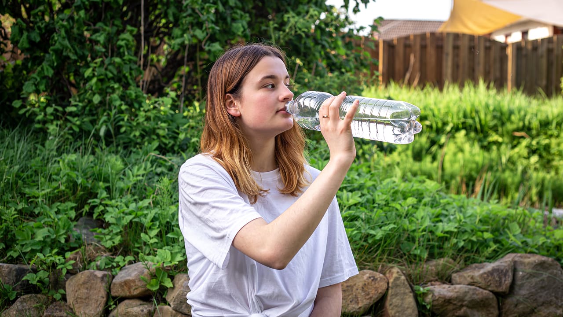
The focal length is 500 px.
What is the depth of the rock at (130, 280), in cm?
274.2
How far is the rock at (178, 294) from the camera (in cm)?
265.6
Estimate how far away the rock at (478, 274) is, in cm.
309.2
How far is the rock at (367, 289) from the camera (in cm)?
285.9
